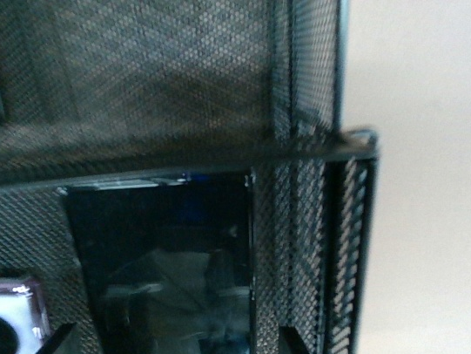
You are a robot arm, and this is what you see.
the phone near (164, 243) distance from lens ... 15.5 cm
up/down move to align with the phone near (164, 243) (tool frame) ... Up: 4.5 cm
sideways alignment to the phone near (164, 243) ... Left: 0.8 cm
